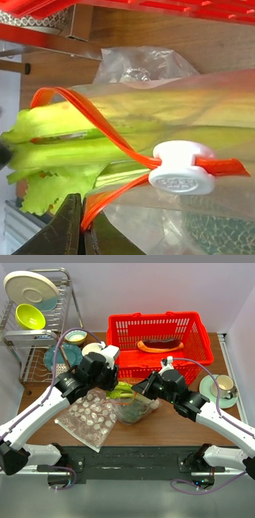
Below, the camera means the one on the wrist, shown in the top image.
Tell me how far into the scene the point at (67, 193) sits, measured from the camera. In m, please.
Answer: 0.189 metres.
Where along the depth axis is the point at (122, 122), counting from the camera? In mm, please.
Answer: 179 millimetres.
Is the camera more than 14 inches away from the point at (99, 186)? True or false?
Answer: False.
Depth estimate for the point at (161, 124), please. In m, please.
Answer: 0.179 metres.
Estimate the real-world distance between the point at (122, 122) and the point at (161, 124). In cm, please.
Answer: 2.0 centimetres.
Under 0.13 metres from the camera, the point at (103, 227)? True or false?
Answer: True.
